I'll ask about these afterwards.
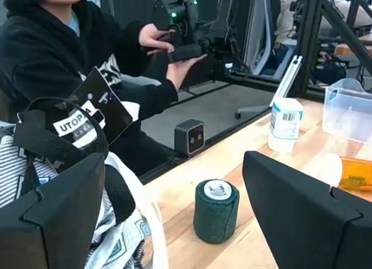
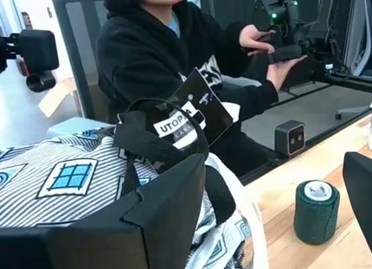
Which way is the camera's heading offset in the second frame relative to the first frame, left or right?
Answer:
Left
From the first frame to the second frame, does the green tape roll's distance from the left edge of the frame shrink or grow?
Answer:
Grow
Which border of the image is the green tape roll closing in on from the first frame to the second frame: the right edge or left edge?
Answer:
Right edge
